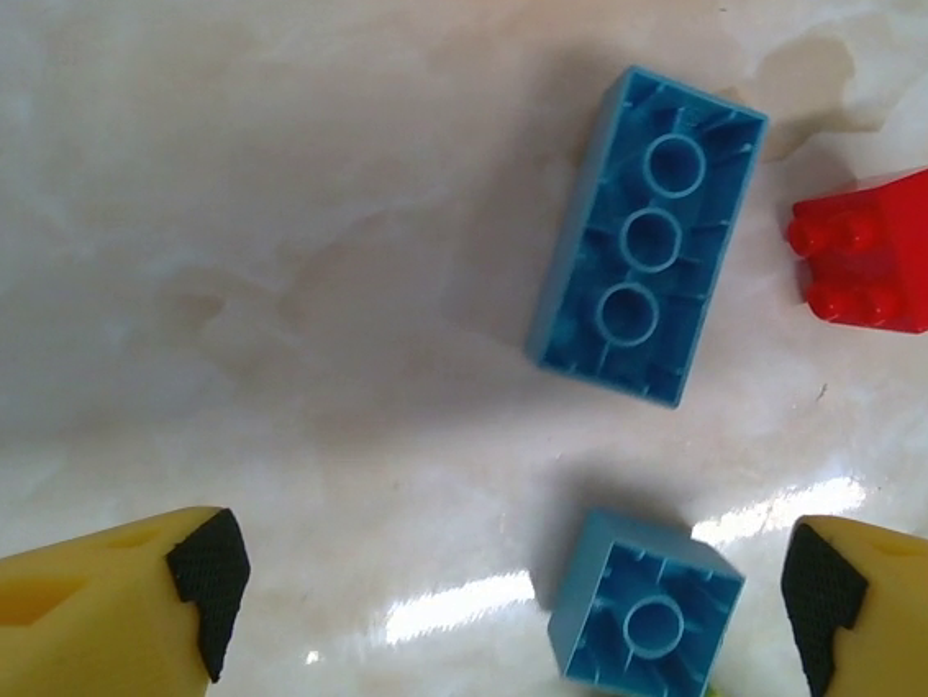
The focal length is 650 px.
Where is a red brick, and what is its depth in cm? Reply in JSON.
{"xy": [896, 246], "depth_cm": 12.9}
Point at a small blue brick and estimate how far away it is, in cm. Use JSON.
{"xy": [646, 619], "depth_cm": 14.0}
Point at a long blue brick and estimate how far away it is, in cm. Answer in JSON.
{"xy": [650, 258], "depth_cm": 13.5}
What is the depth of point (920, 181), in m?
0.129
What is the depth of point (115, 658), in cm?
6.6
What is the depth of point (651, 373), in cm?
13.6
